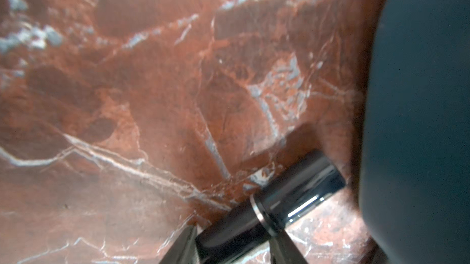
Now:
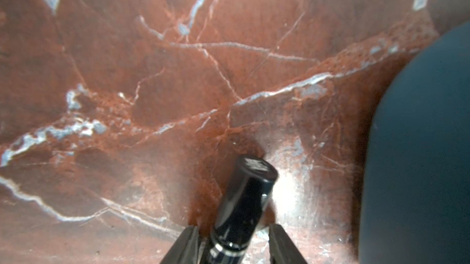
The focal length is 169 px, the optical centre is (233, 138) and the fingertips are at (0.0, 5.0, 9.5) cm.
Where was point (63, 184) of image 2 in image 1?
[14, 116]
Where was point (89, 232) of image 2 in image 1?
[52, 180]
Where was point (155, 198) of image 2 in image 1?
[130, 134]
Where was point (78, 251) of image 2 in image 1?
[40, 205]
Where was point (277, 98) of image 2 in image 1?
[269, 1]
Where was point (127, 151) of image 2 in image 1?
[92, 70]
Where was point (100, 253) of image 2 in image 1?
[68, 206]
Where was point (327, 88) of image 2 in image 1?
out of view
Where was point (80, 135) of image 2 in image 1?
[29, 48]
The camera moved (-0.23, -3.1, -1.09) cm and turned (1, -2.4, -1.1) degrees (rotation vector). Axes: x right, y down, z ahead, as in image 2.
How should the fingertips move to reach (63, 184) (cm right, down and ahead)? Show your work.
Match in image 1: (14, 116)
Lens distortion: small
Corrected for the turn = (14, 116) rotated by (-1, 2.4, 1.1) degrees = (33, 116)
Disparity in y = 116 - 184 = -68 px
Pixels from centre = 116 - 138 = -22 px
Depth = (focal length * move down - pixels from centre * move ahead) / disparity = (169 * (-3.1) - (-22) * (-1.09)) / (-68) = (-523.9 - 23.98) / (-68) = -547.88 / (-68) = 8.1 cm
Right of the camera = (x - centre x) * depth / focal length = (63 - 233) * 8.1 / 169 = -8.1 cm
Down from the camera = (y - centre y) * depth / focal length = (184 - 138) * 8.1 / 169 = 2.2 cm
From the fingertips = (right, down, depth) - fingertips = (-8.1, 2.2, 8.1) - (0.0, 5.0, 9.5) = (-8.1, -2.8, -1.4) cm
Between the fingers? no
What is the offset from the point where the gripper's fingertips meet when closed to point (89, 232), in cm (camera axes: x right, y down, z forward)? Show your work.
Match in image 1: (52, 180)
Lens distortion: small
Corrected for the turn = (52, 180) rotated by (-1, 2.4, 1.1) degrees = (65, 178)
Disparity in y = 178 - 232 = -54 px
Pixels from centre = 178 - 138 = 40 px
Depth = (focal length * move down - pixels from centre * move ahead) / disparity = (169 * (-3.1) - 40 * (-1.09)) / (-54) = (-523.9 - (-43.6)) / (-54) = -480.3 / (-54) = 8.9 cm
Right of the camera ~ -7.6 cm
Down from the camera ~ 4.7 cm
From the fingertips = (right, down, depth) - fingertips = (-7.6, 4.7, 8.9) - (0.0, 5.0, 9.5) = (-7.6, -0.3, -0.6) cm
Between the fingers? no
